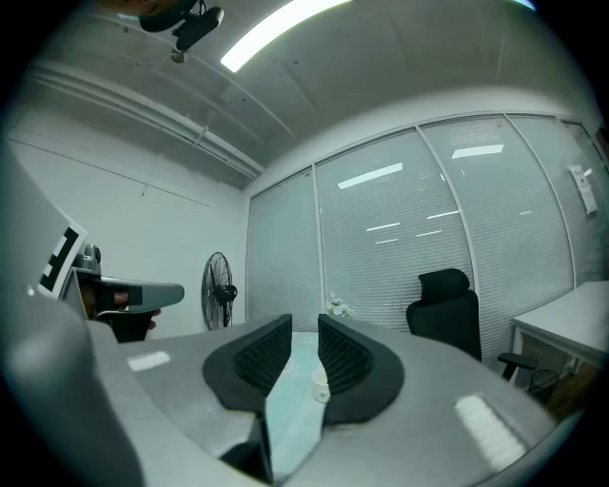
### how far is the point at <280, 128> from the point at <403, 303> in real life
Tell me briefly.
roughly 2.81 m

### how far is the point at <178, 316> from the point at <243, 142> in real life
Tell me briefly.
roughly 2.77 m

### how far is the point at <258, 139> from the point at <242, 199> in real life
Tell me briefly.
roughly 1.01 m

